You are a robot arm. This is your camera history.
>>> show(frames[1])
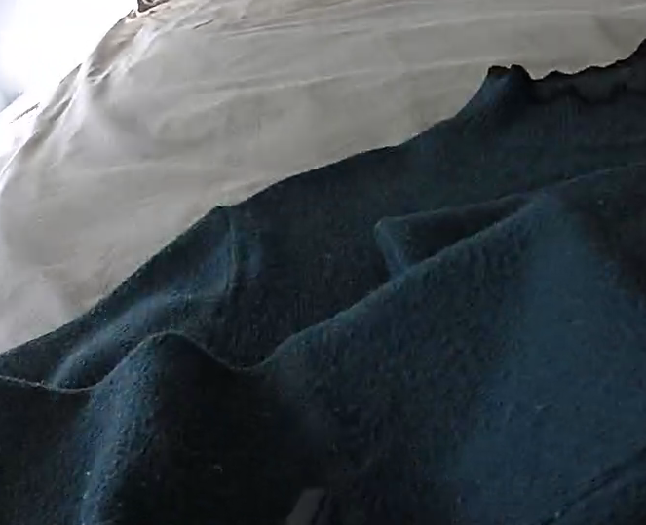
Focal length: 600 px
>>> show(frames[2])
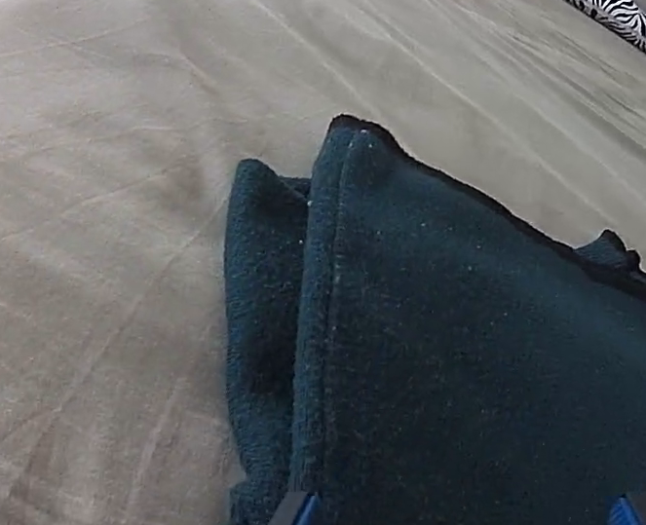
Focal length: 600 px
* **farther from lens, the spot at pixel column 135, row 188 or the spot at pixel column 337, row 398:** the spot at pixel column 135, row 188
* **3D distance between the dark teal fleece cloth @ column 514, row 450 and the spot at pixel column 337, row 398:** 0.062 m
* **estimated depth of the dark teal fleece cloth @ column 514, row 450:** 0.174 m
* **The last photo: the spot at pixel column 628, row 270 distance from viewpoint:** 0.324 m
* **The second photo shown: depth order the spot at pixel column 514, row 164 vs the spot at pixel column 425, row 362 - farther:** the spot at pixel column 514, row 164
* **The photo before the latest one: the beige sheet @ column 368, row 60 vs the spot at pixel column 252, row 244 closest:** the spot at pixel column 252, row 244
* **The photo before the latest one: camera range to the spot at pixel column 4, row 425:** 0.167 m
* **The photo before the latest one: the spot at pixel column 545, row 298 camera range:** 0.126 m
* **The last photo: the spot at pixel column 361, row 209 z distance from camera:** 0.226 m
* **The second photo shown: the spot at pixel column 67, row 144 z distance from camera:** 0.205 m
